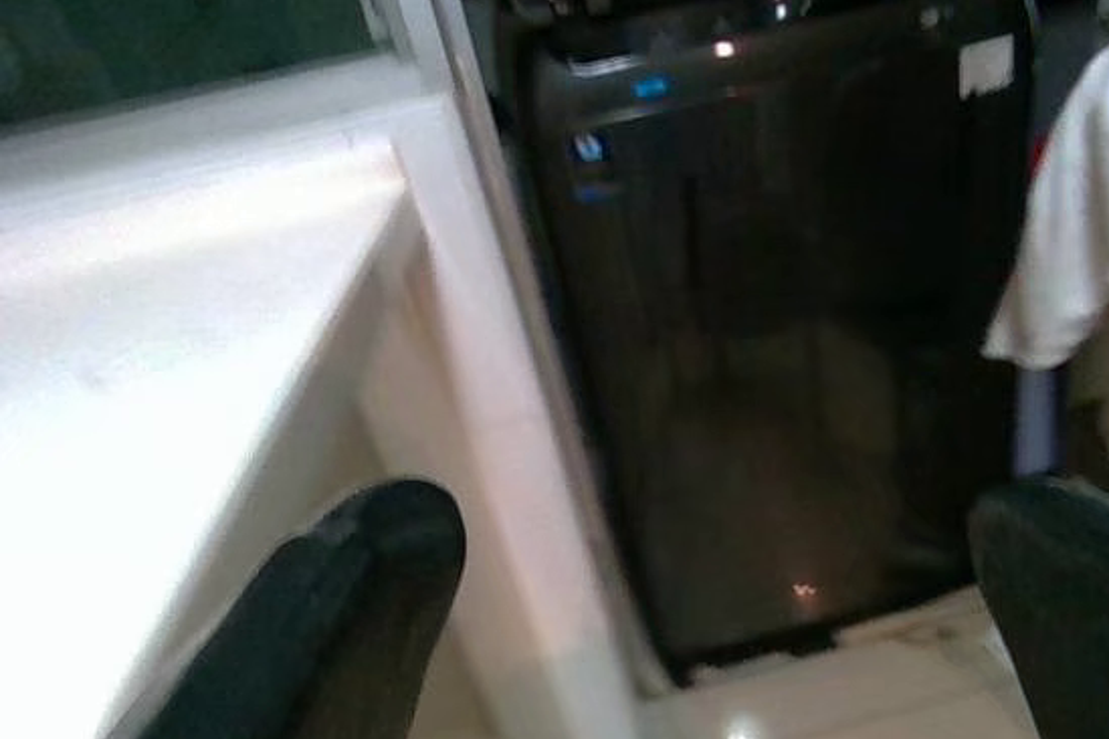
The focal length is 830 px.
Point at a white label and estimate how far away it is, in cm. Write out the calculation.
Pixel: (984, 61)
Edges: (960, 66), (1013, 66)
Size in the image = 1013 − 960 = 53 px
Real size ≈ 5.3 cm
Depth = focal length × real size ÷ size in the image = 830 × 5.3 ÷ 53 = 83.0 cm
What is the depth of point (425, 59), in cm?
63.8
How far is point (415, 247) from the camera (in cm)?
58.3
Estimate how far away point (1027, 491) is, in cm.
9.4
